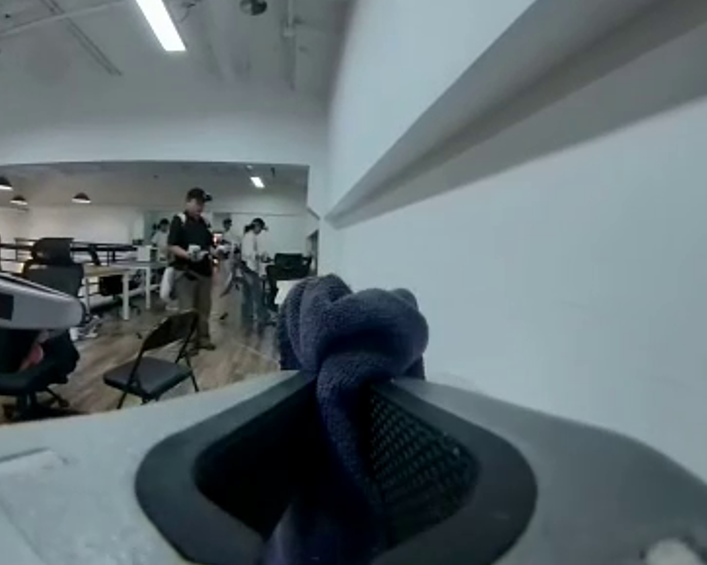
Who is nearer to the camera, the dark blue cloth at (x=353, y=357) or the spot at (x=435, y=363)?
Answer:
The dark blue cloth at (x=353, y=357)
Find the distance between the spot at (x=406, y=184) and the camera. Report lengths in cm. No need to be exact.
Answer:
About 118cm
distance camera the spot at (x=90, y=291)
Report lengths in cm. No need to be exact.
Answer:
About 357cm
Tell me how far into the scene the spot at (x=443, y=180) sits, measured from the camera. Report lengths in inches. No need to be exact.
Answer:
About 34in
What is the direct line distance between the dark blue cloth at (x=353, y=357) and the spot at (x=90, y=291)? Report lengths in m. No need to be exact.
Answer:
About 5.23m
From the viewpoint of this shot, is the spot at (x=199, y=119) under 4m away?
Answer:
Yes
